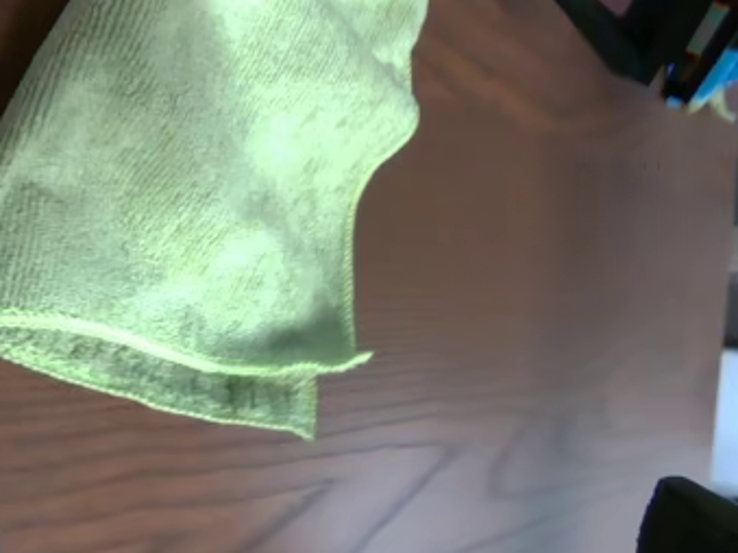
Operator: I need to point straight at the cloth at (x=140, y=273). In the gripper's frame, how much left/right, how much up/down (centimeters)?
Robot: Left: 4.8 centimeters, down: 2.3 centimeters.
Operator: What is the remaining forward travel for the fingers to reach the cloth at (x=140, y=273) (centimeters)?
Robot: Roughly 11.8 centimeters.
